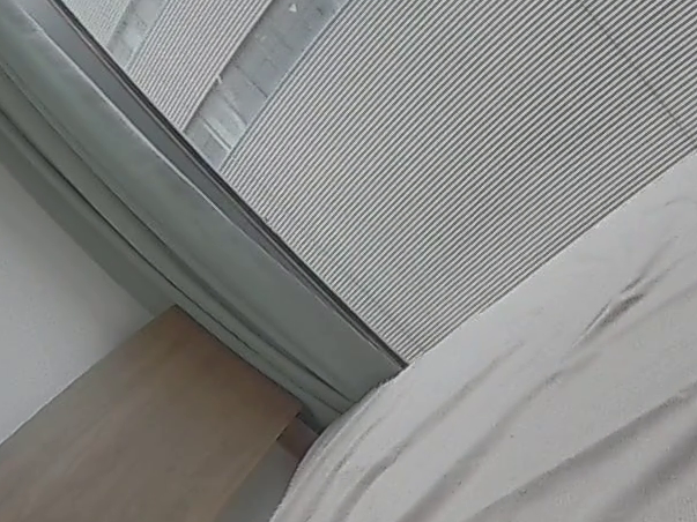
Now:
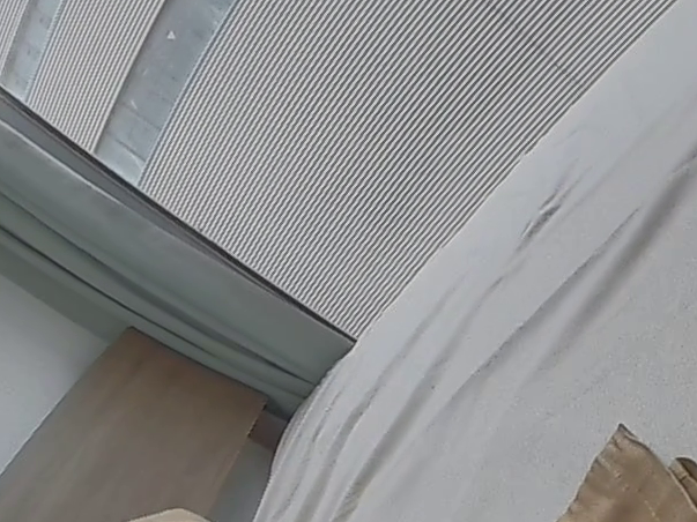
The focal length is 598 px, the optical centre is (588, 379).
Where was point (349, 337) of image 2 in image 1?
[397, 362]
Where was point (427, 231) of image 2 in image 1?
[498, 269]
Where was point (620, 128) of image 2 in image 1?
out of view
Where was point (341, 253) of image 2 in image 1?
[405, 274]
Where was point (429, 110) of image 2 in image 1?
[523, 142]
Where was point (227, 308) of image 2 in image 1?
[277, 308]
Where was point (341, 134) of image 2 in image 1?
[427, 151]
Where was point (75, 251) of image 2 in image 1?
[135, 218]
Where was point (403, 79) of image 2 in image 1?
[502, 104]
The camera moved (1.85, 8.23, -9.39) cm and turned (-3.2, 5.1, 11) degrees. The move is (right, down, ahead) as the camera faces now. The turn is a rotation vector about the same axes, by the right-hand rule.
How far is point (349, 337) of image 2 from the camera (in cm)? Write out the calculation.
Same point in image 1: (397, 362)
Lens distortion: too large to triangulate
Estimated depth: about 136.6 cm
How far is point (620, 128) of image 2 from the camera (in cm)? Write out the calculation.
Same point in image 1: out of view, so can't triangulate
Estimated depth: about 68.4 cm
